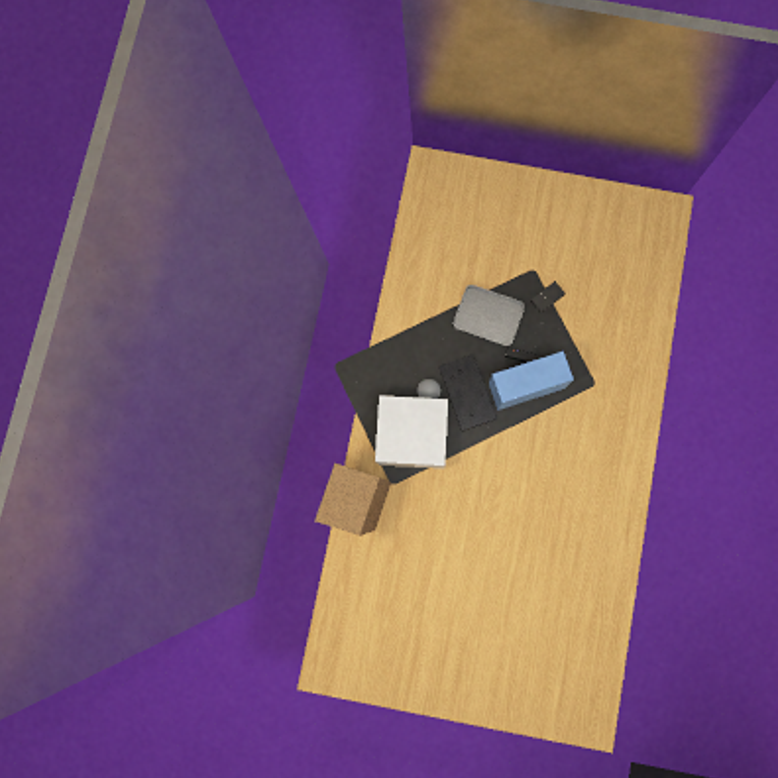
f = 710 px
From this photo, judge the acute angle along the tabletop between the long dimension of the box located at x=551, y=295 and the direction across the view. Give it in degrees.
approximately 38 degrees
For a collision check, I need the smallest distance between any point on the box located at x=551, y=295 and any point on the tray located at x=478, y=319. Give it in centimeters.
approximately 1.7 centimetres
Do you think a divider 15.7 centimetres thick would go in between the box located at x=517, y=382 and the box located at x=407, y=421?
no
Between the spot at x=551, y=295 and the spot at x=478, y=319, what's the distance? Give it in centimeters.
approximately 14.3 centimetres
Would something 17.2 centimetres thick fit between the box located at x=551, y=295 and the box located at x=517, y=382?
no
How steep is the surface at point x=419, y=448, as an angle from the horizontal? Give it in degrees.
approximately 0 degrees
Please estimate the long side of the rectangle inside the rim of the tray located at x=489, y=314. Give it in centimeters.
approximately 11.3 centimetres
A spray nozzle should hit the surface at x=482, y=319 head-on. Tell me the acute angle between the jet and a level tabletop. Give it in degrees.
approximately 90 degrees
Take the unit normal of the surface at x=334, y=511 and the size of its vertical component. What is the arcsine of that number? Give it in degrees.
approximately 90 degrees
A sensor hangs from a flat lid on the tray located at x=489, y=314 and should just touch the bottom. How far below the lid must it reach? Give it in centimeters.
approximately 1.8 centimetres
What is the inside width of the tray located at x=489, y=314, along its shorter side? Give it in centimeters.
approximately 8.7 centimetres
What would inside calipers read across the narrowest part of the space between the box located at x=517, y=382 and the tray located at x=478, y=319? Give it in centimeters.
approximately 5.3 centimetres
